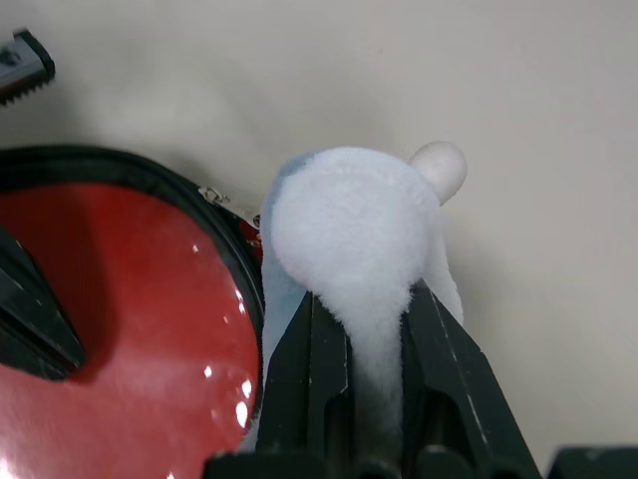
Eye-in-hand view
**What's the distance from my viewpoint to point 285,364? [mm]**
That's 65 mm.

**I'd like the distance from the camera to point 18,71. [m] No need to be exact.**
Point 18,71 sits about 0.12 m away.

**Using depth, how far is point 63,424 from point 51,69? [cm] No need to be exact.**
approx 11 cm

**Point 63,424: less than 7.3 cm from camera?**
No

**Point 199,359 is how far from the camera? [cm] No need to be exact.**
About 13 cm.

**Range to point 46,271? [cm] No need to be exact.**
Point 46,271 sits about 14 cm away.

